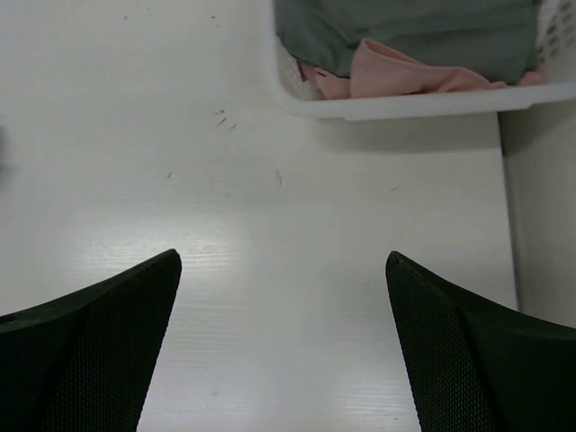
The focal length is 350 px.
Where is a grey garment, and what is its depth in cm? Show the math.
Location: (487, 36)
Opposite edges: (283, 41), (535, 41)
Apparent span = 535 - 283 = 252 px
True span ~ 20.6 cm
Depth = focal length * true span / apparent span = 350 * 20.6 / 252 = 28.6 cm
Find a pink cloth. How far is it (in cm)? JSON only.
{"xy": [382, 72], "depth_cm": 27.4}
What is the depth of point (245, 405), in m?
0.34
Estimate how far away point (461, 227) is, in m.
0.36
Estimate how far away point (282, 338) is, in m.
0.35
